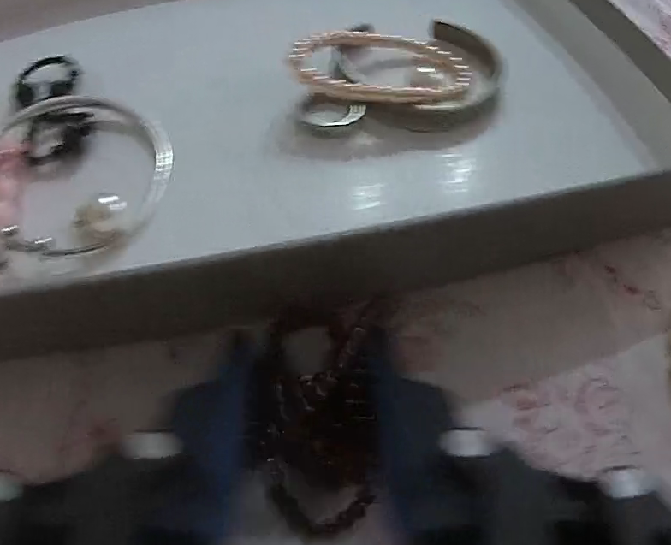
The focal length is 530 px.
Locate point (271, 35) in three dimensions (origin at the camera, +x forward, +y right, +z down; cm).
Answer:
(20.8, -2.7, -10.1)

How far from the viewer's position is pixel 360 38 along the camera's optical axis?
0.624ft

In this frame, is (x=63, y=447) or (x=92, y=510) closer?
(x=92, y=510)

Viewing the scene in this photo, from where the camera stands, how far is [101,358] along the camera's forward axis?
0.420 feet

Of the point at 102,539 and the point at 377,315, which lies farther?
the point at 377,315

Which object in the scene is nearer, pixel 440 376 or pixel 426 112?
pixel 440 376

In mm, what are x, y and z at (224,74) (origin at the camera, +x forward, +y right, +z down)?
(192, -43, -77)

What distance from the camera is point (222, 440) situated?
83 millimetres

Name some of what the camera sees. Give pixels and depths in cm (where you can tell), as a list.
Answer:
- silver bangle (73, 183)
- metal cuff (478, 91): 18.8 cm
- dark beaded necklace (321, 431)
- black hair tie (51, 80)
- grey tray (244, 286): 11.6 cm
- pink pearl bracelet (381, 68)

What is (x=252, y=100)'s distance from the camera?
0.600ft

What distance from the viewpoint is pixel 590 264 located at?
0.491 feet

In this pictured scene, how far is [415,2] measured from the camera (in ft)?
0.752

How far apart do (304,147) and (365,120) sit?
0.025m

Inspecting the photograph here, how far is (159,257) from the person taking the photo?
144 mm

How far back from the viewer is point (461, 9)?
22.7cm

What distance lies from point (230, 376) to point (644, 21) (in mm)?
296

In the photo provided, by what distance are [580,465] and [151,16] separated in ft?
0.811

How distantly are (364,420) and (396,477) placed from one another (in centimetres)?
4.0
